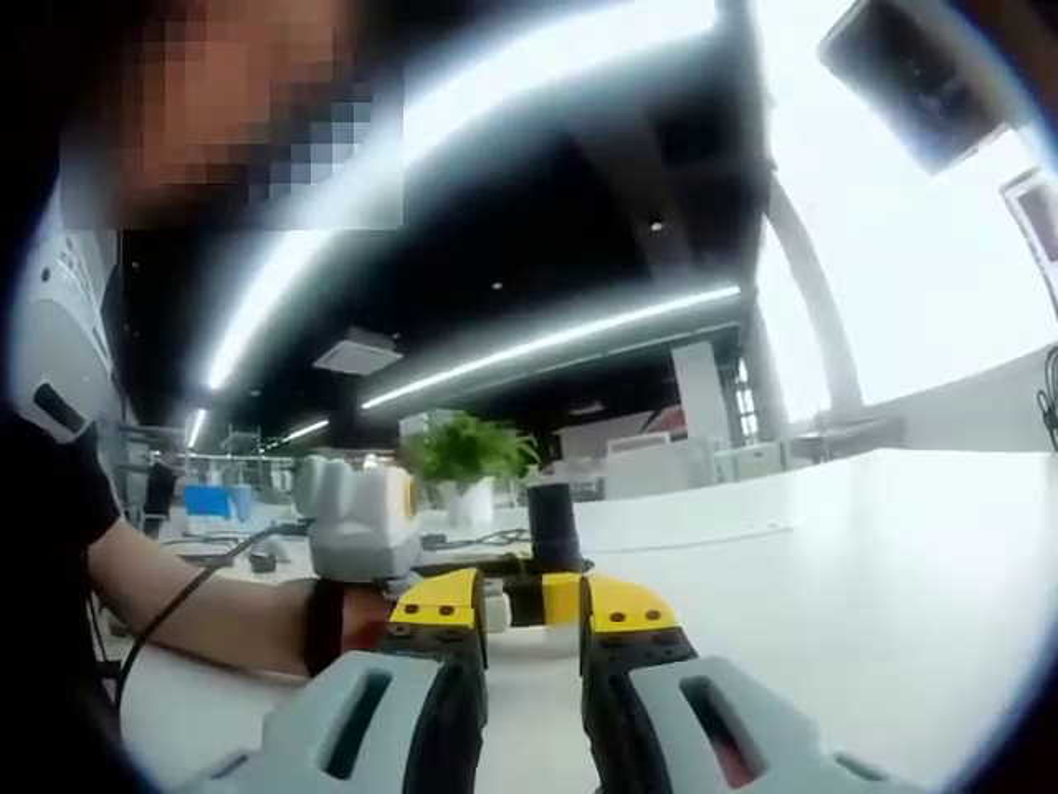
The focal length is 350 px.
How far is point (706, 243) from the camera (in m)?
2.853
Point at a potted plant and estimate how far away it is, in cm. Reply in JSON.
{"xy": [460, 454], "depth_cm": 92.0}
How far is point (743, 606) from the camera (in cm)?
20.3
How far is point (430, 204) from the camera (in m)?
2.188
